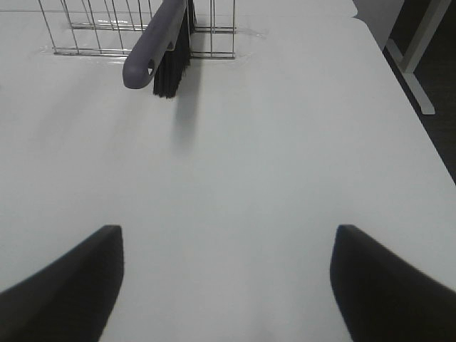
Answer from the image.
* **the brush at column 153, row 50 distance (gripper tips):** 31.4 centimeters
